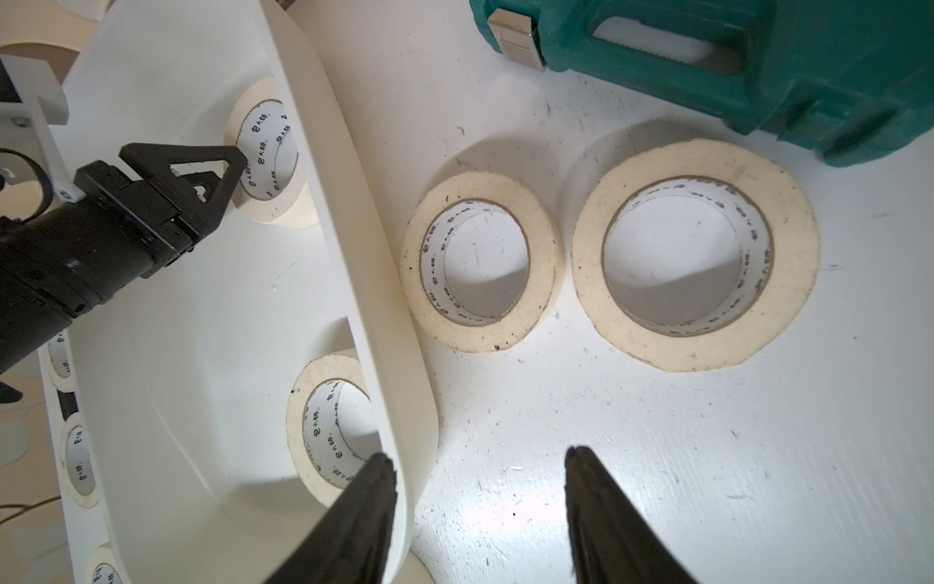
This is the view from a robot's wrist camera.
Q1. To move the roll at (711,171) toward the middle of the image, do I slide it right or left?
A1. Left

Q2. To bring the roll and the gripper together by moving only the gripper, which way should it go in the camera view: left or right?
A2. Right

